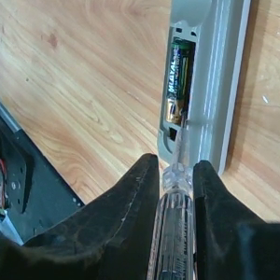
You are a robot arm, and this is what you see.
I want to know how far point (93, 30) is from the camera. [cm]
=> In this image, the depth of point (93, 30) is roughly 31.2 centimeters.
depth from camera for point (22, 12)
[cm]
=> The distance from the camera to point (22, 12) comes out to 42.3 centimeters.
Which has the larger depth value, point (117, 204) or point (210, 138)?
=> Comparing point (117, 204) with point (210, 138), the object at greater depth is point (210, 138).
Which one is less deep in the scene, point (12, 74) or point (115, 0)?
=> Comparing point (12, 74) with point (115, 0), the nearer to the camera is point (115, 0).
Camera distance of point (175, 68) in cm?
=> Along the camera's viewing axis, point (175, 68) is 20.0 centimeters out.
